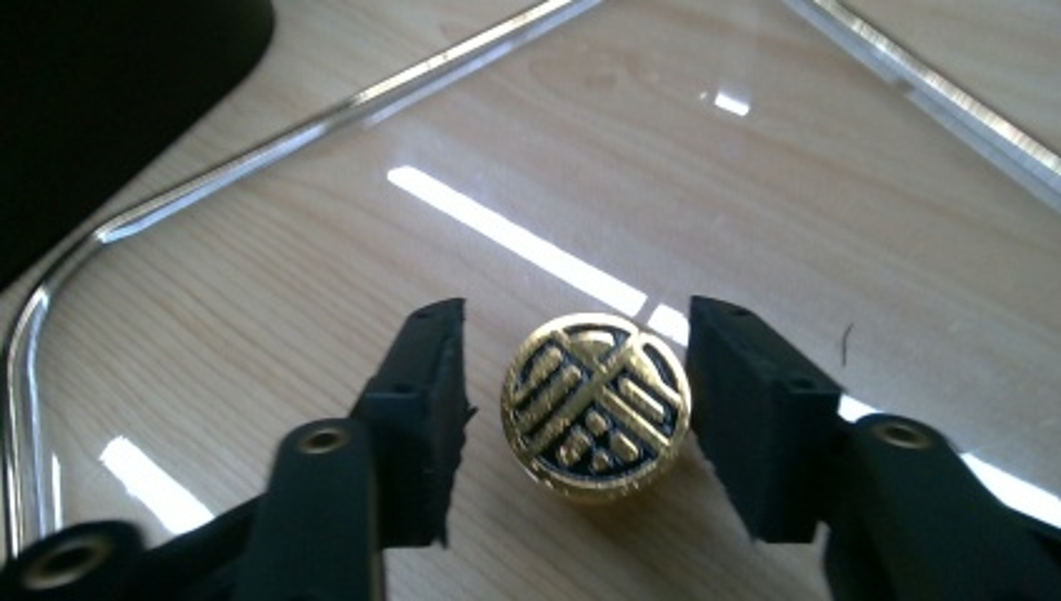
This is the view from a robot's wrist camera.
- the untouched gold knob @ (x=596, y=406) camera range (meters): 0.097
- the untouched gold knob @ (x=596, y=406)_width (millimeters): 29
